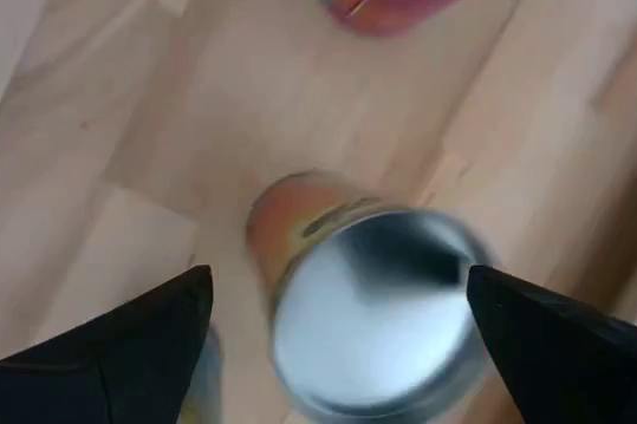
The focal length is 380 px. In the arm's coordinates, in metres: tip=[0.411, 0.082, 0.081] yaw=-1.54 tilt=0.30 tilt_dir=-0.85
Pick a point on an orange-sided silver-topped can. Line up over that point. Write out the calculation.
Orange-sided silver-topped can: pixel (364, 259)
Spot straight below the gripper: (347, 279)
Offset right in the image ≈ 0.004 m
Offset up in the image ≈ 0.007 m
Image right, in the arm's axes = (cos(yaw), sin(yaw)) = (cos(-1.54), sin(-1.54)) = (0.031, -1.000)
Image up, in the arm's axes = (-sin(yaw), cos(yaw)) = (1.000, 0.031)
Move = offset right × image right + offset up × image up = 0.004 × (0.031, -1.000) + 0.007 × (1.000, 0.031) = (0.007, -0.004) m
New position = tip + move = (0.411, 0.082) + (0.007, -0.004) = (0.418, 0.078) m
Length of the move = √(0.007² + (-0.004)²) = 0.008 m
Lined up to begin with (within 0.02 m)? 0.008 < 0.02, so yes
